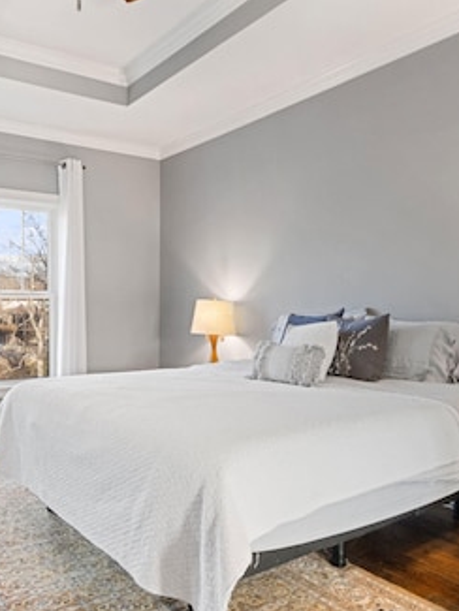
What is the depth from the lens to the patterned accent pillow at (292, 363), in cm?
275.6
